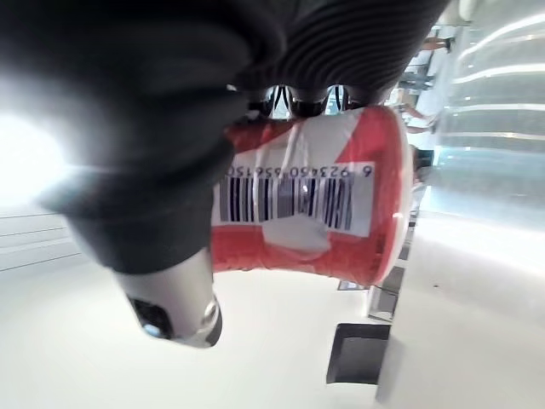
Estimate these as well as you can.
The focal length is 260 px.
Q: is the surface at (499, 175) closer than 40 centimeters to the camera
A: Yep
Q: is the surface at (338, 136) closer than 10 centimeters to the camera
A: Yep
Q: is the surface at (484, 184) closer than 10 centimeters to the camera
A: Nope
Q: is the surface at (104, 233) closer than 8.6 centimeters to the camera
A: Yep
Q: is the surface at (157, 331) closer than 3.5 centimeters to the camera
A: Nope
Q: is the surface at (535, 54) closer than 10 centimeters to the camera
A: Nope
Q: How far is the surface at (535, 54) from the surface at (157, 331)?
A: Somewhere around 24.7 centimeters.
